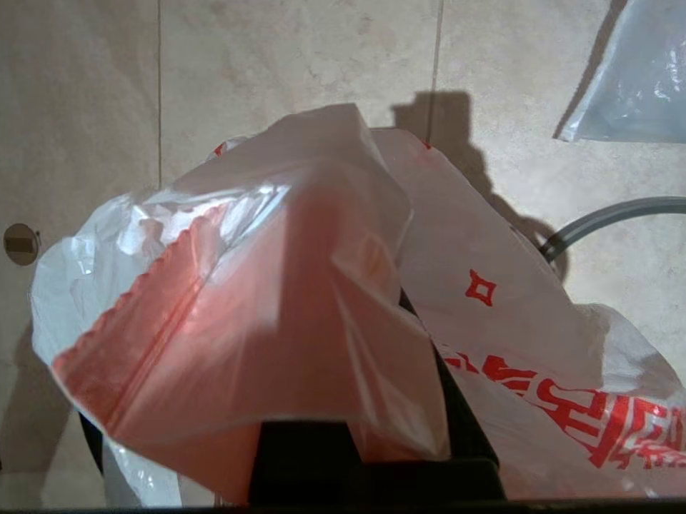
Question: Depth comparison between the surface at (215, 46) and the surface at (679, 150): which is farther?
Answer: the surface at (215, 46)

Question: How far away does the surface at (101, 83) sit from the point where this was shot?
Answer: 555 millimeters

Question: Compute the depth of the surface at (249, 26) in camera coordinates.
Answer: 500 millimeters

